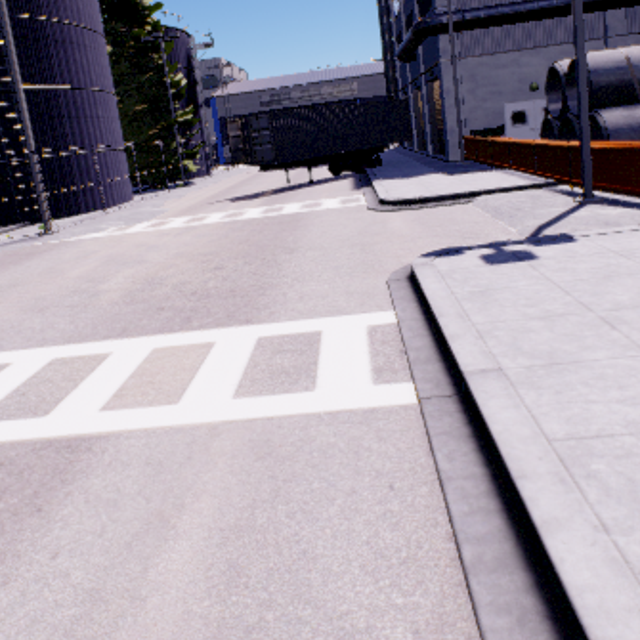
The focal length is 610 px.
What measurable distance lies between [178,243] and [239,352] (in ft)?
32.7

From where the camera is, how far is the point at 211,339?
8.21m

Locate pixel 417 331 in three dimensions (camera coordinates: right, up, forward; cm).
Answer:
(113, -9, 728)

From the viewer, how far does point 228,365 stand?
7183 mm

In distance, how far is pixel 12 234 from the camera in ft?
79.2

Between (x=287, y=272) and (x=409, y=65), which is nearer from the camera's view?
(x=287, y=272)

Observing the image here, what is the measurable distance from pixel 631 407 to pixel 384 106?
30840mm

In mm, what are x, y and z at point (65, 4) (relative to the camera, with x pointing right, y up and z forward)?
(-12266, 15206, 27352)

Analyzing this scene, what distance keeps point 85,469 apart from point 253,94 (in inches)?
2972

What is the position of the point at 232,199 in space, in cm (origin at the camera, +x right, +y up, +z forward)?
(-409, 566, 2772)

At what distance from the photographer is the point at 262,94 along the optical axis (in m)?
74.2

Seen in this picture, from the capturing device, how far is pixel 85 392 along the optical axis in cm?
694

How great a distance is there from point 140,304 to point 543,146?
13.0m

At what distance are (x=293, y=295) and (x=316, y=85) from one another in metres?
70.1

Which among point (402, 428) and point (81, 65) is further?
point (81, 65)

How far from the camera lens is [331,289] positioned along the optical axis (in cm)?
990

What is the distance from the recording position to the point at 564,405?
474 cm

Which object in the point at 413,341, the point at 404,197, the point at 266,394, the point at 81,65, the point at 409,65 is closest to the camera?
the point at 266,394

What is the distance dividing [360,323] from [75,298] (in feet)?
20.8

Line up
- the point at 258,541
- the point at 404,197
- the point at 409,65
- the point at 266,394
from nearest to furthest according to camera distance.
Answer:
the point at 258,541 < the point at 266,394 < the point at 404,197 < the point at 409,65

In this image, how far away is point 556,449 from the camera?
13.8 ft

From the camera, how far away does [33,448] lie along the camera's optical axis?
578 cm
